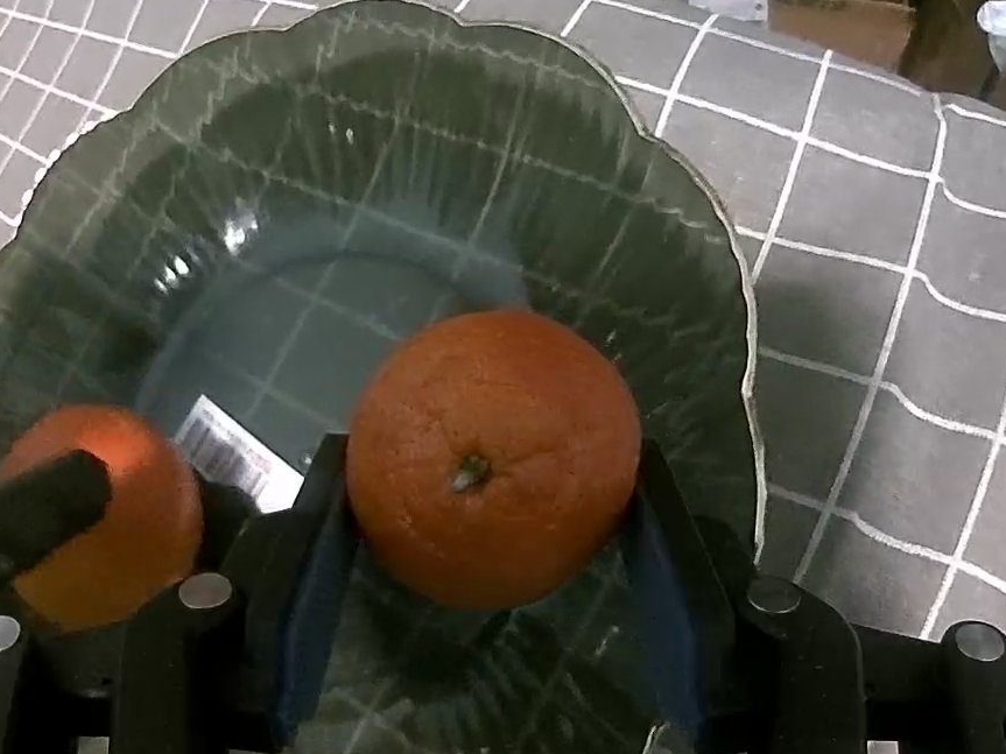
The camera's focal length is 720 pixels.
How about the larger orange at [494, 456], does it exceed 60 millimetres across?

no

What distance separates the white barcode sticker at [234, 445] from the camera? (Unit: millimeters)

206

